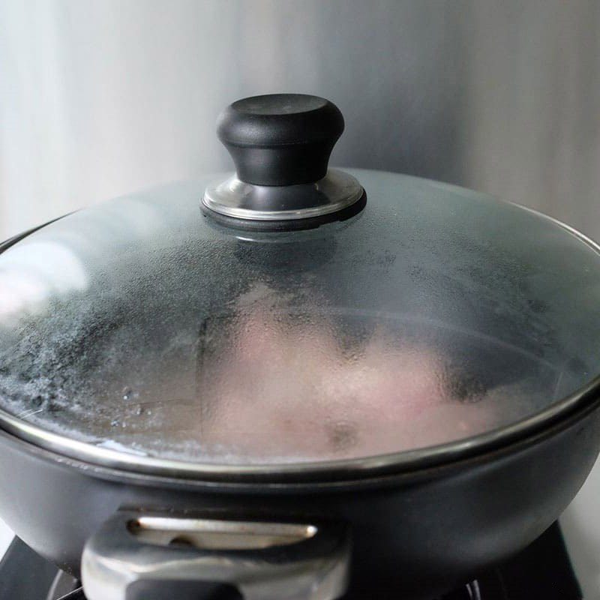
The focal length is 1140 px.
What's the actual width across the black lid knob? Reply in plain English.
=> About 2.0 inches across.
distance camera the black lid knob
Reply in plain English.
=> It's about 18.1 inches away.
